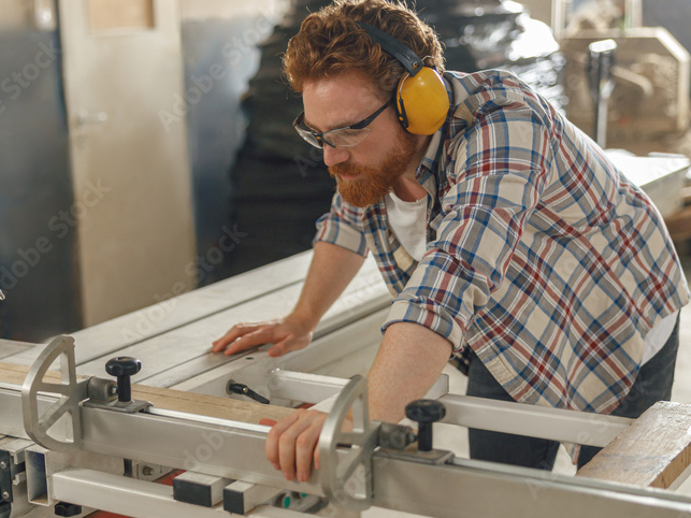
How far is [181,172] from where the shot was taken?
15.2ft

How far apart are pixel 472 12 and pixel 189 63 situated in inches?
56.2

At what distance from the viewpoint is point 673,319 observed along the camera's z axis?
173cm

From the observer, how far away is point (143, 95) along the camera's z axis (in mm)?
4332

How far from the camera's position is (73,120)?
13.1ft

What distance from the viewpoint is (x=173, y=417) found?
3.76 ft

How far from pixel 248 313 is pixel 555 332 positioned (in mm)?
739

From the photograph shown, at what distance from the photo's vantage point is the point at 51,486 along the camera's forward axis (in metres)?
1.21

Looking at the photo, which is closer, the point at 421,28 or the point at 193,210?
the point at 421,28

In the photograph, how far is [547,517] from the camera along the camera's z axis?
97cm

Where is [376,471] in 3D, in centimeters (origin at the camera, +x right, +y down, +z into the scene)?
(3, 24, 104)

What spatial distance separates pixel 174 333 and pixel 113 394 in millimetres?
668

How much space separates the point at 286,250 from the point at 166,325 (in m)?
2.45

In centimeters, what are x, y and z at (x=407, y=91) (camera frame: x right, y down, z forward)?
(9, -24, 138)

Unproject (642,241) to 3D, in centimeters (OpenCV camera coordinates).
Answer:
(51, -3, 165)

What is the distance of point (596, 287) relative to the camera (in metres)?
1.58

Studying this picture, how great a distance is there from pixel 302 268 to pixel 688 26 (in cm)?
580

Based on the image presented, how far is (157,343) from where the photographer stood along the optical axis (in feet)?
5.92

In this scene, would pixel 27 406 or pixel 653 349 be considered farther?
pixel 653 349

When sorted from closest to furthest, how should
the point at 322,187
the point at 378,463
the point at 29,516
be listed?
the point at 378,463, the point at 29,516, the point at 322,187

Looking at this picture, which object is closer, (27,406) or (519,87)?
(27,406)

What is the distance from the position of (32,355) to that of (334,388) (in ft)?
1.81

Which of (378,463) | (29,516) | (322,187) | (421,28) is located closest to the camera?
(378,463)
